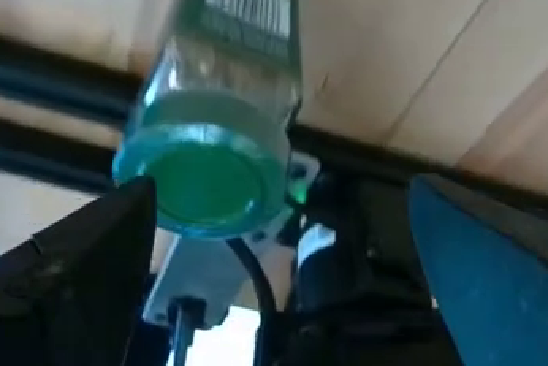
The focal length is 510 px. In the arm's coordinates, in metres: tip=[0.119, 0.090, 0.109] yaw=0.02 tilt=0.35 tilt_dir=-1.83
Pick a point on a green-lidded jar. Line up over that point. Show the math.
Green-lidded jar: pixel (206, 141)
Where the gripper would land: (290, 62)
Offset right in the picture ≈ -0.019 m
Offset up in the picture ≈ -0.001 m
Picture right, in the arm's axes = (cos(yaw), sin(yaw)) = (cos(0.02), sin(0.02)) = (1.000, 0.020)
Picture up, in the arm's axes = (-sin(yaw), cos(yaw)) = (-0.020, 1.000)
Move = offset right × picture right + offset up × picture up = -0.019 × (1.000, 0.020) + (-0.001) × (-0.020, 1.000) = (-0.019, -0.001) m
New position = tip + move = (0.119, 0.090) + (-0.019, -0.001) = (0.100, 0.089) m
Distance to move = √((-0.019)² + (-0.001)²) = 0.019 m
Lined up already (within 0.02 m)? 0.019 < 0.02, so yes
